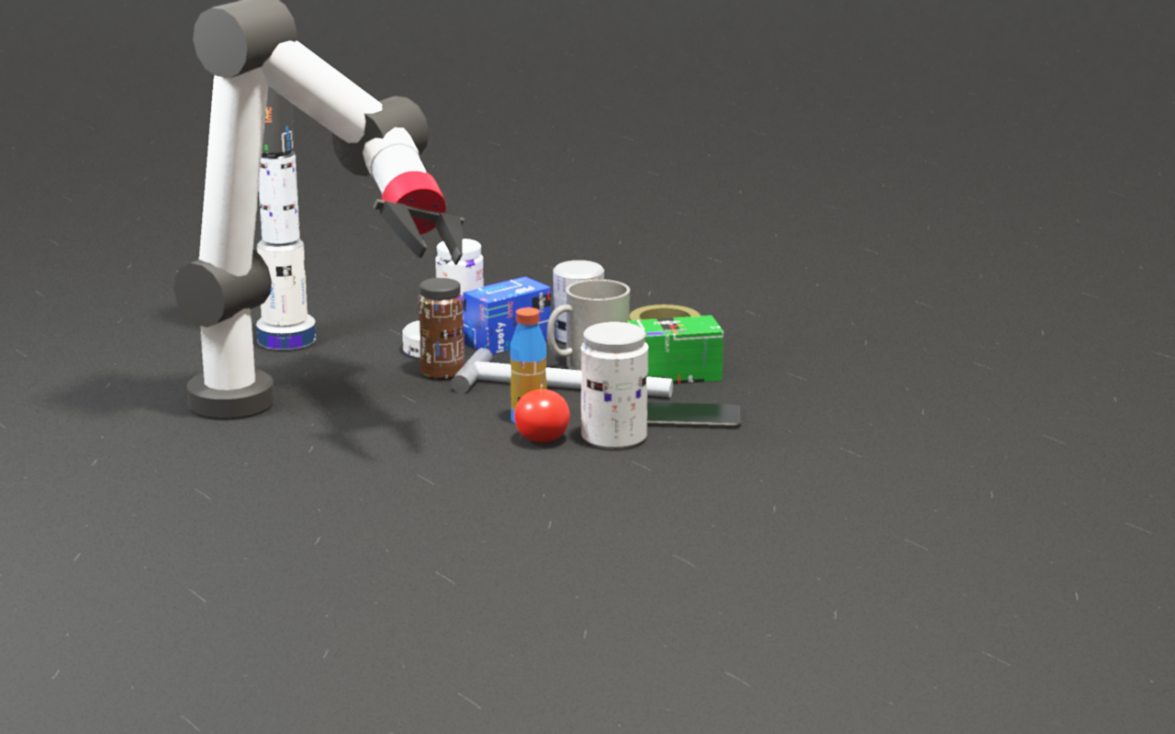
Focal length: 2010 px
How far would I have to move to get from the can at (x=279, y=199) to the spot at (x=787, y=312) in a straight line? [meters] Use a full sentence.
The actual distance between the can at (x=279, y=199) and the spot at (x=787, y=312) is close to 0.80 m.
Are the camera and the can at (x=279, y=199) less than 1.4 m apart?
no
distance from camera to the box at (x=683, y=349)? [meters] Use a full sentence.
The box at (x=683, y=349) lies at roughly 2.80 m from the camera.
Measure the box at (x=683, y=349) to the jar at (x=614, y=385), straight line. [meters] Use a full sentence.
The estimated distance from the jar at (x=614, y=385) to the box at (x=683, y=349) is 0.26 m.
